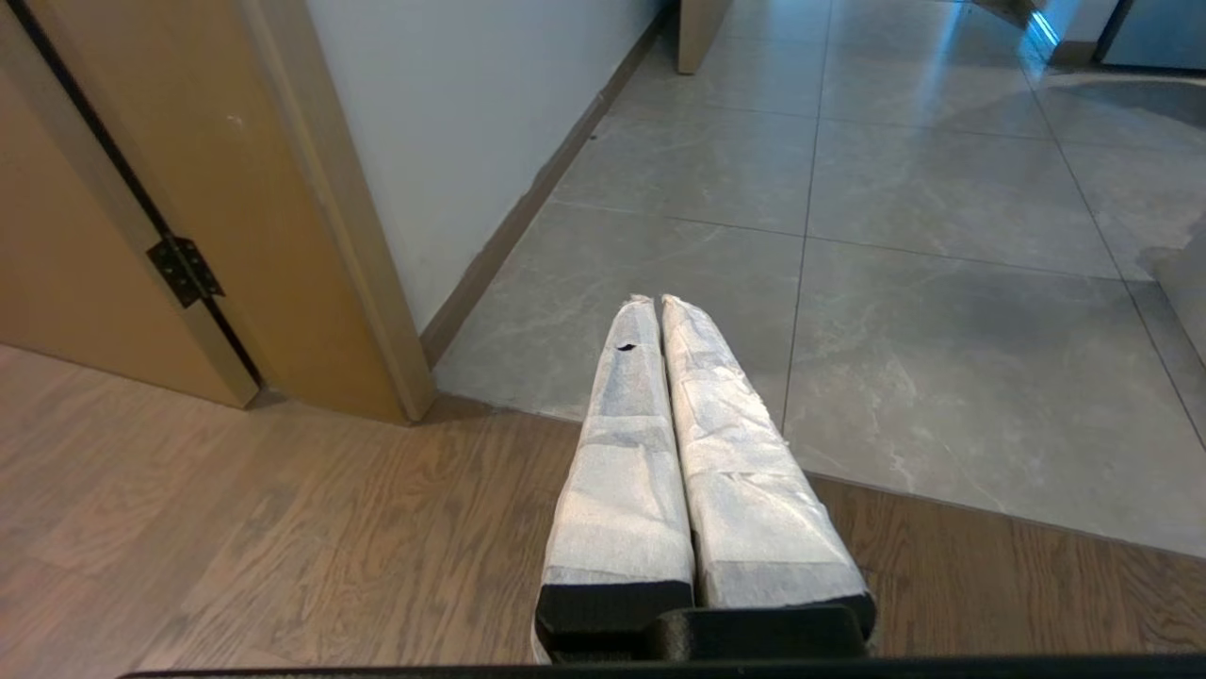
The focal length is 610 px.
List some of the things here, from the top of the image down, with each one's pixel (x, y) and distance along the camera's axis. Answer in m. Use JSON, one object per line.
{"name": "wooden door frame", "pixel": [228, 114], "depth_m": 0.632}
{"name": "black door hinge", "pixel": [178, 260], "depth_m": 0.819}
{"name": "wooden door", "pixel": [79, 283], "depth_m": 0.862}

